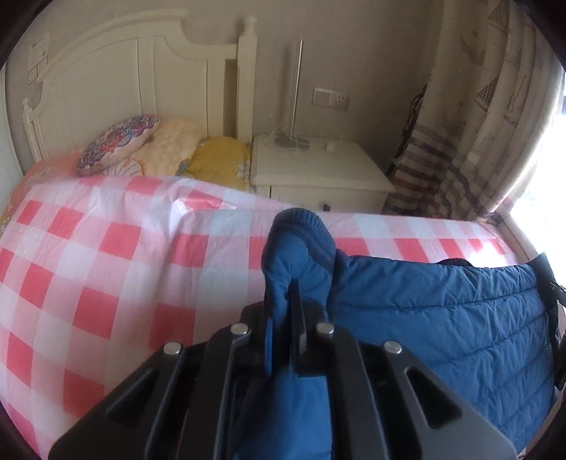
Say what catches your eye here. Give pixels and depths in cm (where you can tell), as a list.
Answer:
- red-and-white checked bedsheet [106, 255]: 21.5 cm
- headboard [117, 88]
- paper notice [38, 57]

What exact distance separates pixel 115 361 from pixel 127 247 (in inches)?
5.87

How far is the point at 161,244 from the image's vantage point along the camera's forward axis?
0.27 metres

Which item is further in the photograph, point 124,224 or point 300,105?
point 300,105

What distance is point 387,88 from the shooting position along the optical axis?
2.486ft

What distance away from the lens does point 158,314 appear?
196mm

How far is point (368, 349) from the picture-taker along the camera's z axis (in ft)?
0.22

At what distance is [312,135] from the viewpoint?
924mm

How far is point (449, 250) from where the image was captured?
0.32 meters

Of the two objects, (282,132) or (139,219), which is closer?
(139,219)

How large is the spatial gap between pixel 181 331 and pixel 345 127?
100.9 cm

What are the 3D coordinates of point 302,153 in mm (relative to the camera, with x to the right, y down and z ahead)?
(76, -308, 799)

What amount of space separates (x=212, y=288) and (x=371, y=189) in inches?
25.73

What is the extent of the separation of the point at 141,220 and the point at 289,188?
492 mm

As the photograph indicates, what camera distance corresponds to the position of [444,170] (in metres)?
0.69

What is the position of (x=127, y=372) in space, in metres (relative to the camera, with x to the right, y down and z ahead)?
(-0.156, 0.140, 0.143)

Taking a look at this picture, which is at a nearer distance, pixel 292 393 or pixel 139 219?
pixel 292 393

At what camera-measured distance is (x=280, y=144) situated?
2.729 feet
